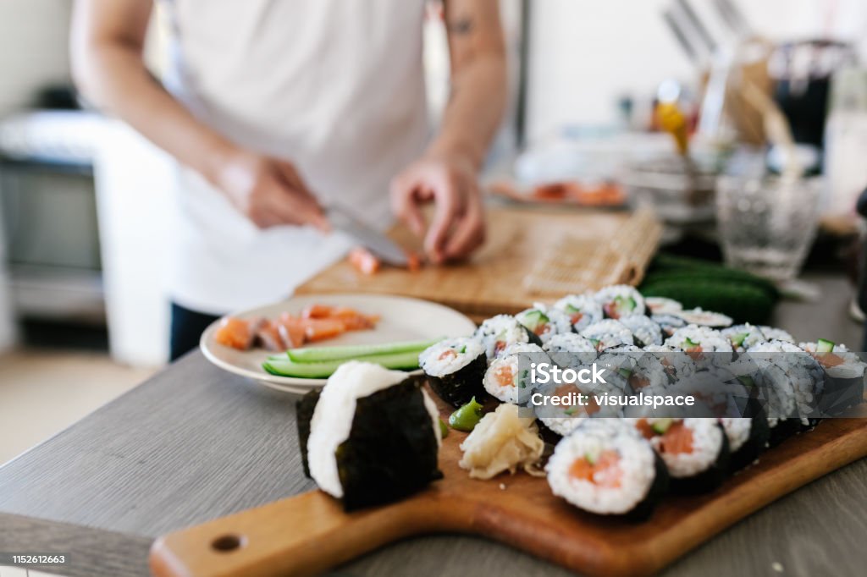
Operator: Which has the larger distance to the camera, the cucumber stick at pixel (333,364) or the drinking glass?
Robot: the drinking glass
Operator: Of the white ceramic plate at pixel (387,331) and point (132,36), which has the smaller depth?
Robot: the white ceramic plate at pixel (387,331)
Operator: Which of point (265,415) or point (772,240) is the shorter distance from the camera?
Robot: point (265,415)
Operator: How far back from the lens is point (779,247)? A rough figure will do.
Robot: roughly 1099 mm
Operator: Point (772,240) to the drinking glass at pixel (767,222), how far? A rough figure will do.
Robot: roughly 17 mm
